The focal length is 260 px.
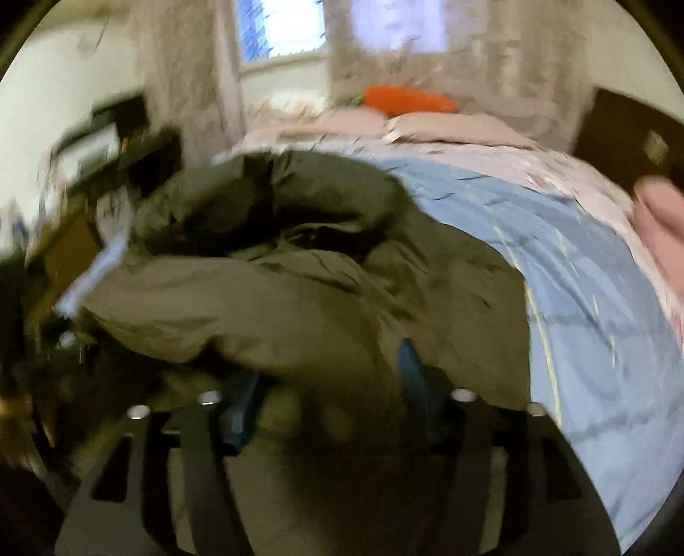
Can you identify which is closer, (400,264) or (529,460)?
(529,460)

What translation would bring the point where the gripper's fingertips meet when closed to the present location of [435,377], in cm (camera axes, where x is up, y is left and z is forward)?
(0.1, -3.3, -4.5)

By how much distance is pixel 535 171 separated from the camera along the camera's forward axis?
26.61 inches

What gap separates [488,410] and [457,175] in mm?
678

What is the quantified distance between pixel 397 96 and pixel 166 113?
5.208 ft

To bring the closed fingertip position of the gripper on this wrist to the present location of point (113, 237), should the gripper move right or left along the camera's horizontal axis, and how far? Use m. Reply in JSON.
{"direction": "left", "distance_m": 1.261}

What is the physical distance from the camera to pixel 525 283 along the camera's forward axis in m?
0.319

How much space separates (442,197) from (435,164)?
0.689 feet

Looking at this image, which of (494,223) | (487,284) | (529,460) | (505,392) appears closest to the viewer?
(529,460)

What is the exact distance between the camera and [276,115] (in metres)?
1.035

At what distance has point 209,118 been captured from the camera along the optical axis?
4.084 ft

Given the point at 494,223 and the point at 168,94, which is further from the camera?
the point at 168,94

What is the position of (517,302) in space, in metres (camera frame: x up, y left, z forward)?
(-0.026, -0.196, 0.240)

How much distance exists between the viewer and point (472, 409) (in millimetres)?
65

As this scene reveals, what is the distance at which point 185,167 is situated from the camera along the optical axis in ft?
5.133

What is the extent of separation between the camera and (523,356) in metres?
0.191

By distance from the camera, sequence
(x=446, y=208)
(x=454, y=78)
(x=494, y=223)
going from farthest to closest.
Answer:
(x=454, y=78), (x=446, y=208), (x=494, y=223)

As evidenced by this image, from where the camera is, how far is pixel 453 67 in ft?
3.173

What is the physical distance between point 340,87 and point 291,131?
1.498 feet

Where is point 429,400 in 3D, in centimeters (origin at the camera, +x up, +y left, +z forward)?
(-3.9, -2.9, 7.4)

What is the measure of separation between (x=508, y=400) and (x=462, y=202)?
439 mm

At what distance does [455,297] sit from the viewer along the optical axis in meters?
0.236

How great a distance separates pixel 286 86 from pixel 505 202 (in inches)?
54.49

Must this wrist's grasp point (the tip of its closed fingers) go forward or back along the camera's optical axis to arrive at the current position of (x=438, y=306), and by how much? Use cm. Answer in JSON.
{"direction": "forward", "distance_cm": 10.1}

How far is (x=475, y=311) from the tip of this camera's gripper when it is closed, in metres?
0.159

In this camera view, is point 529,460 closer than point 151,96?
Yes

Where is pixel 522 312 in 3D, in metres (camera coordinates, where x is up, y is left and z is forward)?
(-0.036, -0.196, 0.230)
